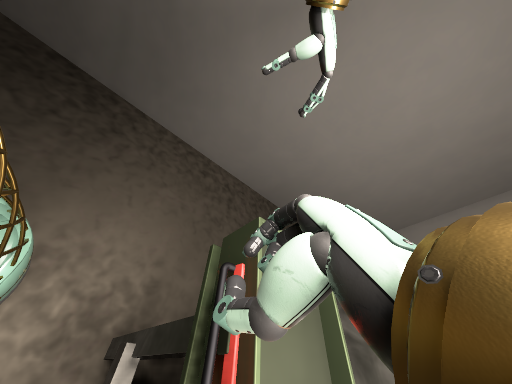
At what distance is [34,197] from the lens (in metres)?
0.742

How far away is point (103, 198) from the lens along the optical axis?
2.980 feet

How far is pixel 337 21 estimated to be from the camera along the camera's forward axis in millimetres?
980

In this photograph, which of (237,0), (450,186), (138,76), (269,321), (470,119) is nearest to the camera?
(269,321)

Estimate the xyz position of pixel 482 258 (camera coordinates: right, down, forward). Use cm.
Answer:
(3.7, 1.1, 3.1)

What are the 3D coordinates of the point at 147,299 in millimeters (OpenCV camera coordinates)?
(-472, 467, 833)

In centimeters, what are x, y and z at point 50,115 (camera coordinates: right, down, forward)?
(-99.3, -36.9, 92.6)

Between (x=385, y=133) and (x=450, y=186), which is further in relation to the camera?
(x=450, y=186)

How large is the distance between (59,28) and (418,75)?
2.041 meters

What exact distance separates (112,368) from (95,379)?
25.0 cm

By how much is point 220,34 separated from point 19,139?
1040mm

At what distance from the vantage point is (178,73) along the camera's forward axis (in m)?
1.174

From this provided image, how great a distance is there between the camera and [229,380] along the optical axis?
172 millimetres

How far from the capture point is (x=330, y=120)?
1.347 meters

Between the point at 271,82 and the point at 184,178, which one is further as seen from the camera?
the point at 184,178

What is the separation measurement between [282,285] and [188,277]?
3.545ft

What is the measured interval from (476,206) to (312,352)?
260.8 centimetres

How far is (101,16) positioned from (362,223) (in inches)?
61.45

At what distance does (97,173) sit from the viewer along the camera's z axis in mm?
945

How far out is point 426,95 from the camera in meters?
1.210

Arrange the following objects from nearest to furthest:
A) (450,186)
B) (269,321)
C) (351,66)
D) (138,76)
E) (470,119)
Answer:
1. (269,321)
2. (351,66)
3. (138,76)
4. (470,119)
5. (450,186)

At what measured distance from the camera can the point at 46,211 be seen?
74.6 cm

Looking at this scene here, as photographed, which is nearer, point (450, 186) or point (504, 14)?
point (504, 14)
